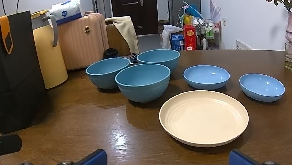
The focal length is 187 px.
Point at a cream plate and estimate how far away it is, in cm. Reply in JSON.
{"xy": [203, 118], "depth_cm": 42.5}
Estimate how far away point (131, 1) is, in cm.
391.3
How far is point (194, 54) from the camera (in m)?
0.816
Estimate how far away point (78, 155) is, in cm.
34.4
